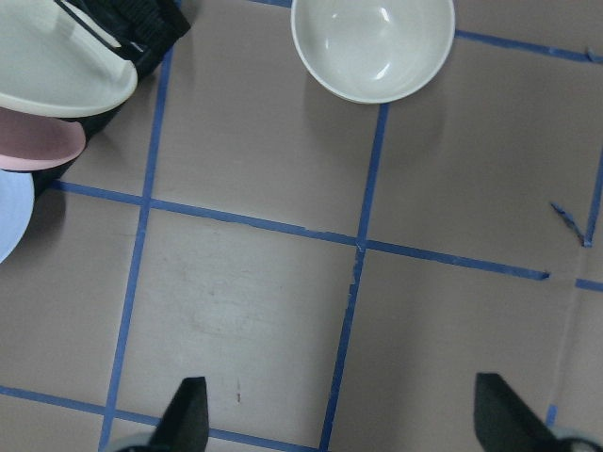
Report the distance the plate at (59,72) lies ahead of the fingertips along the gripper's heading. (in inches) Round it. Roughly 11 in.
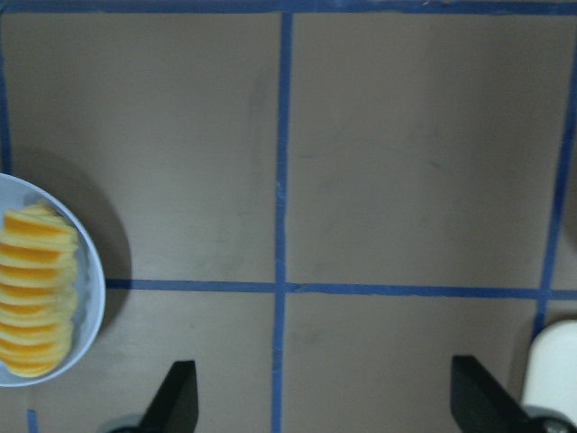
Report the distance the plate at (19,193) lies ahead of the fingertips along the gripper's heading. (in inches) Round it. Roughly 9 in.
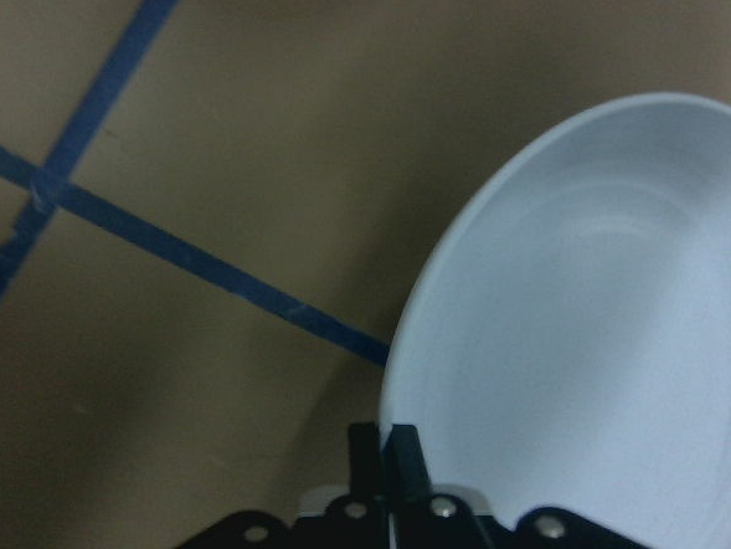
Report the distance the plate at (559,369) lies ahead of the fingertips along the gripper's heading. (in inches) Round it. Roughly 2 in.
